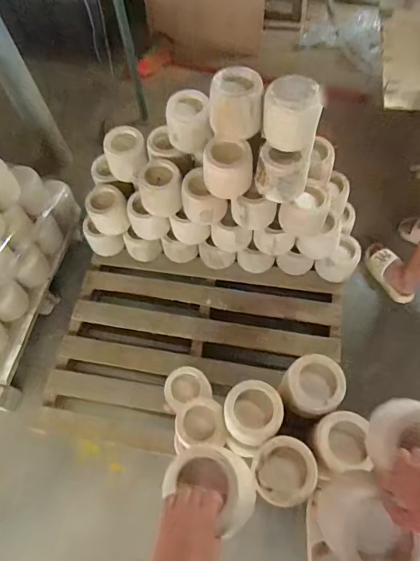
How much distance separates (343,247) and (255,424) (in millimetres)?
642

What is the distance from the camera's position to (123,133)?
118.9cm

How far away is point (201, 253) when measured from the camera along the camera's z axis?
1.36 meters

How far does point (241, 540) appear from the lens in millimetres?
1026

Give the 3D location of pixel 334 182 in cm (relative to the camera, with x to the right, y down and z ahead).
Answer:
(38.6, -30.2, 124.0)

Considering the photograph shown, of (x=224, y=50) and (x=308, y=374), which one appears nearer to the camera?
(x=308, y=374)

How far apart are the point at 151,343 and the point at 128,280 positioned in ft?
0.83

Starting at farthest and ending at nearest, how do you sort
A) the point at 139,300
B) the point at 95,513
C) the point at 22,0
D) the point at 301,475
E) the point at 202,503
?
the point at 22,0
the point at 139,300
the point at 95,513
the point at 301,475
the point at 202,503

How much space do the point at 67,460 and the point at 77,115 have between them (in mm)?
1505

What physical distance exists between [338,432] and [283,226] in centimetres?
60.0

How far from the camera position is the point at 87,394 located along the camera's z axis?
4.148 ft

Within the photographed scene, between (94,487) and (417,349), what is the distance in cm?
117.9

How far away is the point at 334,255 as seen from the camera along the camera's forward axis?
1.26 metres

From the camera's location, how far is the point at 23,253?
1.32 meters

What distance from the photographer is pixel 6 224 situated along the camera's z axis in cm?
123.9

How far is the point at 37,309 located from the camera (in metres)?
1.37

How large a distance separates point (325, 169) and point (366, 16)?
111.8 centimetres

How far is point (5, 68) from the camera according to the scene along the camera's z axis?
4.435 feet

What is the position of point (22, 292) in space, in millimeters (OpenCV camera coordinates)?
(-627, 40, 1342)

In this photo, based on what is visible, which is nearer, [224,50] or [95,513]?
[95,513]

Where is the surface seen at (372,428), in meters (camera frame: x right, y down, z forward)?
(0.258, 0.236, 0.640)

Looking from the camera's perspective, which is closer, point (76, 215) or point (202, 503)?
point (202, 503)

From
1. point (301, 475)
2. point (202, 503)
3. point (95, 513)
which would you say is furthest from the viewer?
point (95, 513)
